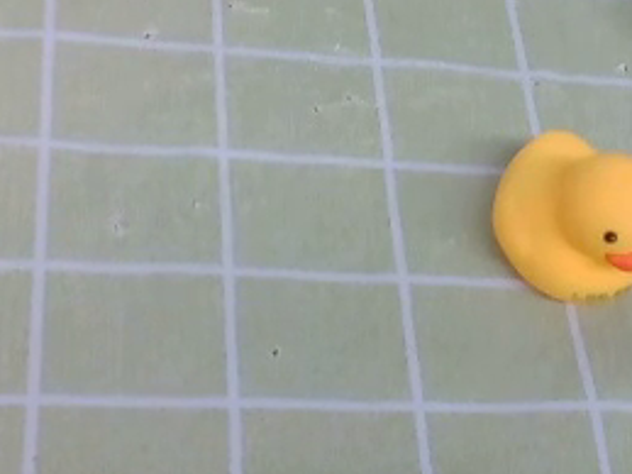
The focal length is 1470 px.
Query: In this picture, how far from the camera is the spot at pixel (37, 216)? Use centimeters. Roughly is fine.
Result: 40 cm
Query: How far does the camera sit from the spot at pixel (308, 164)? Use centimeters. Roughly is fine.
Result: 43 cm
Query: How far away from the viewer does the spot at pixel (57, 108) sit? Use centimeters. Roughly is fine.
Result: 43 cm
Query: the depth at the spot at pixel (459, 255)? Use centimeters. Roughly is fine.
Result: 42 cm
